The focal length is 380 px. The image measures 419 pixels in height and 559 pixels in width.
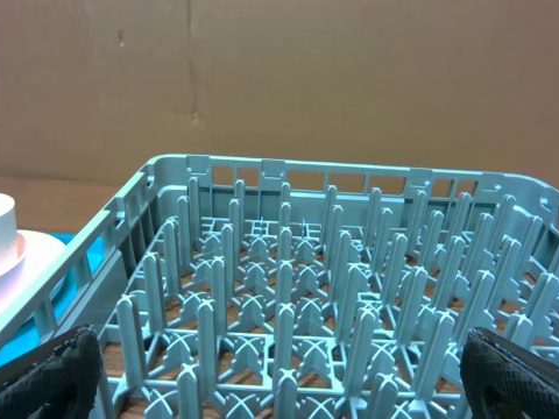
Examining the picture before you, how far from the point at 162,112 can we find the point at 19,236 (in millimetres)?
276

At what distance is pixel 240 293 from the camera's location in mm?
375

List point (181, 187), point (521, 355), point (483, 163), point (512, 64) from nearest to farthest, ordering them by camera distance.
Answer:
point (521, 355), point (181, 187), point (512, 64), point (483, 163)

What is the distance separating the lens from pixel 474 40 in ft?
1.64

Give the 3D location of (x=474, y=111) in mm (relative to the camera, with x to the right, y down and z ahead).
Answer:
(281, -142, 542)

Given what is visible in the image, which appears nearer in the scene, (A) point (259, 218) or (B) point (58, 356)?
(B) point (58, 356)

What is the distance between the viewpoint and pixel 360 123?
0.56m

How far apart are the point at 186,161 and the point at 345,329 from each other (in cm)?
27.7

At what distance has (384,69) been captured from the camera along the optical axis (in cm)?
52.4

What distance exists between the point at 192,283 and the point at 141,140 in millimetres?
306

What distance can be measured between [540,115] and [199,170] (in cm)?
48.9

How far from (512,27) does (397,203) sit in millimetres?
290

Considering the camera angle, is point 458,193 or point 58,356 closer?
point 58,356

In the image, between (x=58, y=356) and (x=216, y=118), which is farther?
(x=216, y=118)

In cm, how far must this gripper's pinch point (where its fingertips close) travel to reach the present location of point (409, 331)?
22.2

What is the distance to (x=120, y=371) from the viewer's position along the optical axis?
296 millimetres

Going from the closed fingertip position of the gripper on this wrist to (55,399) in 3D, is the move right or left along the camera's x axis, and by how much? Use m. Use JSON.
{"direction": "left", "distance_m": 0.047}

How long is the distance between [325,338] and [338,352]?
0.048ft

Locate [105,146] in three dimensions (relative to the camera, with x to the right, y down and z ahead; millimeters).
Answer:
(-276, -101, 597)

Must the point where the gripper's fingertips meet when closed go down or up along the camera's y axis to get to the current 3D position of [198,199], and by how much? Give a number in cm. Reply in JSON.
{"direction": "up", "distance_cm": 4.6}

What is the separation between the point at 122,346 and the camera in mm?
254

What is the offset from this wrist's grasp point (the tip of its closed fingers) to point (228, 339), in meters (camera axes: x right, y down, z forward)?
(-0.042, 0.073, 0.216)

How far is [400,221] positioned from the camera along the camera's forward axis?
457mm

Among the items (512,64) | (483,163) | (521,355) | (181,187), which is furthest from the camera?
(483,163)

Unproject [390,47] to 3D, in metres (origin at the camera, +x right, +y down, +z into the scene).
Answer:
(0.151, -0.221, 0.511)

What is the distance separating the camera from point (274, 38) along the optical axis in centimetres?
51.6

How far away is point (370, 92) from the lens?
53.9 cm
